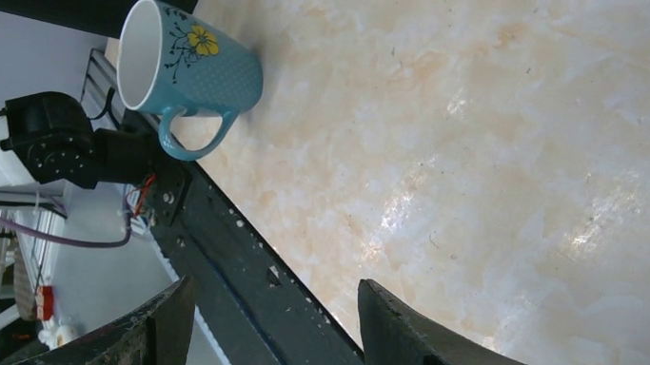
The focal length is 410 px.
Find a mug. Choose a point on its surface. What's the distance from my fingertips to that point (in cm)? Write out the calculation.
Where the fingertips would meet: pixel (275, 287), depth ≈ 14.9 cm
Mug: pixel (189, 73), depth ≈ 30.4 cm
Forward = object depth - fingertip depth = 30.4 - 14.9 = 15.5 cm
Right of the fingertips ≈ -6.8 cm
Down from the fingertips ≈ -13.7 cm
Total distance = √(forward² + right² + down²) = √(15.5² + (-6.8)² + (-13.7)²) = 21.8 cm
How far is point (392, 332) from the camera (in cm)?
10.4
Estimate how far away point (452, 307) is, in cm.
24.0
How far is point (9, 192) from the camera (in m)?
0.749
